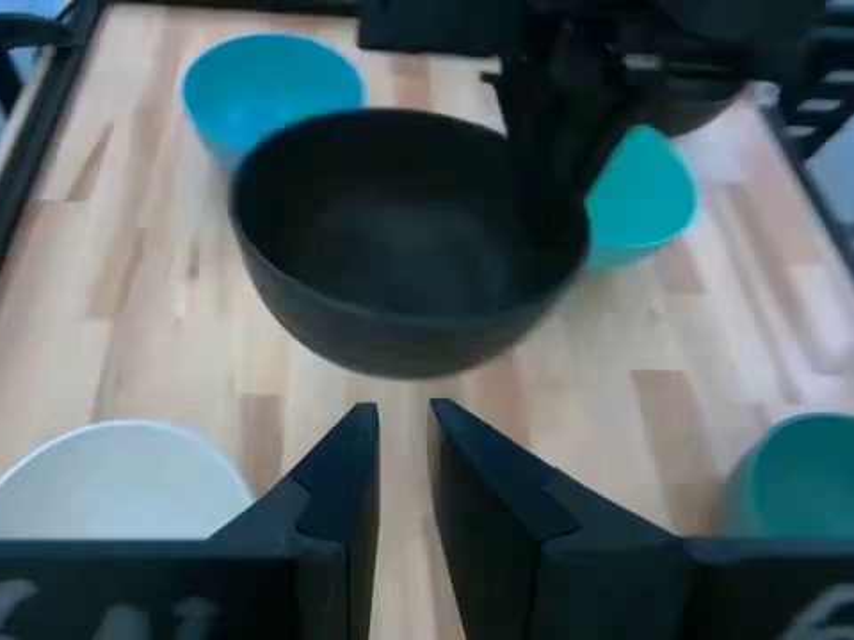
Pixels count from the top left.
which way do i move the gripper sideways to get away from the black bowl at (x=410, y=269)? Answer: Left.
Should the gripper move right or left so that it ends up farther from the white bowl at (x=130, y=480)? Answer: Right.
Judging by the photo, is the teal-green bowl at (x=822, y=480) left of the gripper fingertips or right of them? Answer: Right.
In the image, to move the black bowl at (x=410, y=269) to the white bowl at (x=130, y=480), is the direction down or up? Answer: Down.
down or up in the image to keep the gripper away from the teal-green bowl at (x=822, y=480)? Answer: Up.
